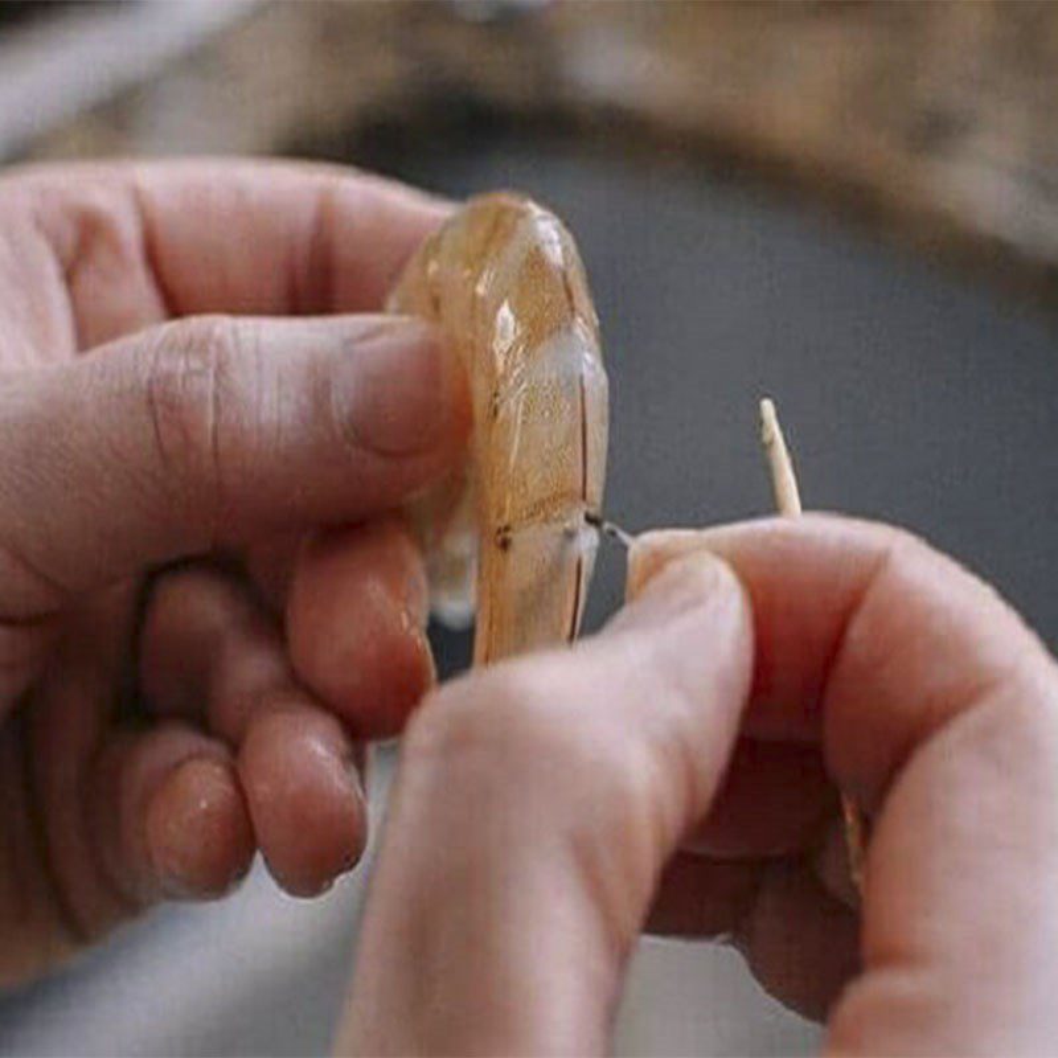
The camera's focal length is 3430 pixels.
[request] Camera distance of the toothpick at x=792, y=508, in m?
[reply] 0.409
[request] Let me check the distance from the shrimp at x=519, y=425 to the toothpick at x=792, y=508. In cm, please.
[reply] 4.4
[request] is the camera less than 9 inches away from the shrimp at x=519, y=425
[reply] no
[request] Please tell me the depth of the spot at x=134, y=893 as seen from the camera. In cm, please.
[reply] 56.3
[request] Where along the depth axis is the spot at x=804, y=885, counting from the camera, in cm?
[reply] 44.2
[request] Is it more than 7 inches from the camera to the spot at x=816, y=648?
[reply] yes
